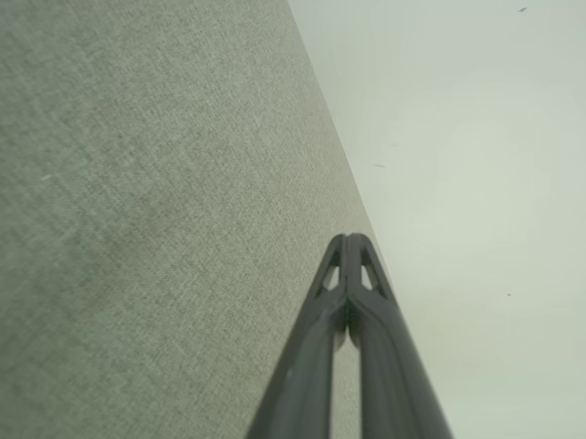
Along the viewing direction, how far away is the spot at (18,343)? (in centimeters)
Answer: Looks like 9.9 cm.
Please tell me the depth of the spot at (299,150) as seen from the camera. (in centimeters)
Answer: It's about 28.6 cm away.
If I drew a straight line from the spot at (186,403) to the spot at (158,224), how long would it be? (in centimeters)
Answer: Straight line: 7.2 cm.
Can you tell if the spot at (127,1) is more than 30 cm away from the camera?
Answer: no
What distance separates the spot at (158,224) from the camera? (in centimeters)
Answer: The depth is 14.2 cm.
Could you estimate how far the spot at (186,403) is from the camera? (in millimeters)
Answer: About 148 mm.
